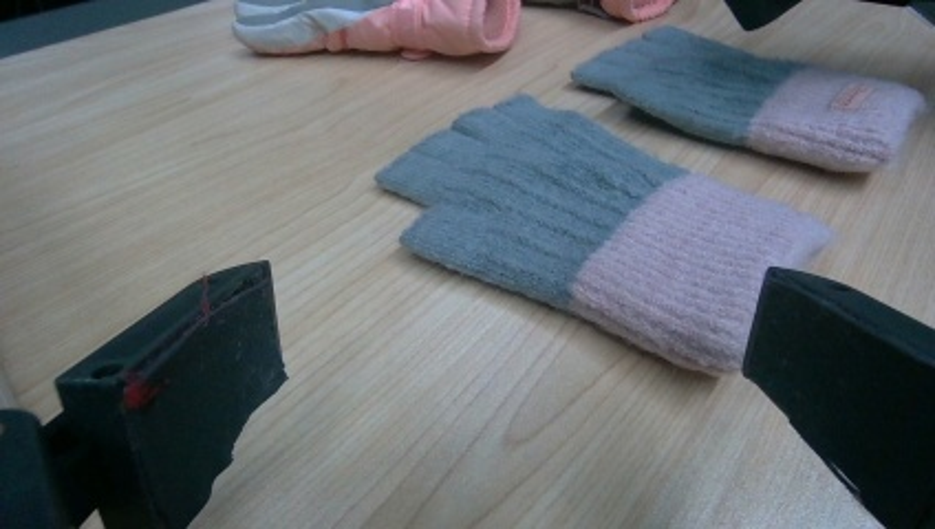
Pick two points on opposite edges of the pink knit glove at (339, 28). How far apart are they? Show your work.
True size: about 18.9 cm
Opposite edges: (234, 28), (517, 28)
Size in pixels = 517 - 234 = 283 px
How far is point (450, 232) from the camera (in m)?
0.174
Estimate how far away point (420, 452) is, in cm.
12.5
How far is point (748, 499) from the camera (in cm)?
11.3
